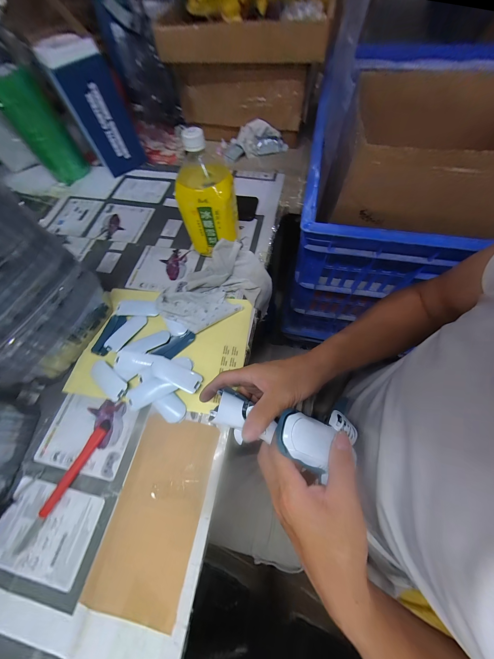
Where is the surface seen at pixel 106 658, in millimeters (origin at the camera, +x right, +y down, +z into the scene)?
(-148, 346, 234)

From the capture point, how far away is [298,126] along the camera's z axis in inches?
23.36

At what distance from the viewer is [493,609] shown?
0.465 feet

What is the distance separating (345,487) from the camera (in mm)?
226

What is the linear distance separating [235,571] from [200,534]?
50.1 cm

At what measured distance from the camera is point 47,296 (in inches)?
11.92

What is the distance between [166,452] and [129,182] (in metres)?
0.679

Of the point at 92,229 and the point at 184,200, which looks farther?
the point at 92,229

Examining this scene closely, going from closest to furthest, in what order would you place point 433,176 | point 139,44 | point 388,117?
point 433,176 < point 388,117 < point 139,44

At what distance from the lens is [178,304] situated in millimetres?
386

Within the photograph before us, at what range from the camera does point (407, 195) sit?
364mm

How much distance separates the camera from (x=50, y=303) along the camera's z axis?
30.9cm

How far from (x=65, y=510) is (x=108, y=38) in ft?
3.574

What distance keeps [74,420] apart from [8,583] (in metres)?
0.181

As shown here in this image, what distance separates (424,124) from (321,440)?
28.35 inches

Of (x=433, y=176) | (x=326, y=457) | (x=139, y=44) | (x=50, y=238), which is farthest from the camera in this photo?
(x=139, y=44)

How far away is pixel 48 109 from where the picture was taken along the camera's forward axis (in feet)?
1.688

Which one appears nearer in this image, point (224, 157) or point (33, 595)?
point (33, 595)

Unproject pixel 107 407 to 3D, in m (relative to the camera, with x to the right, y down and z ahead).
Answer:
(-0.220, 0.123, 0.350)

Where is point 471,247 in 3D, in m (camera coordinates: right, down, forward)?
(0.340, -0.124, 0.336)

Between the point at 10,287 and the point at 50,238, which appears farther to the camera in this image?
the point at 50,238

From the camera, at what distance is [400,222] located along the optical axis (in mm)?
409
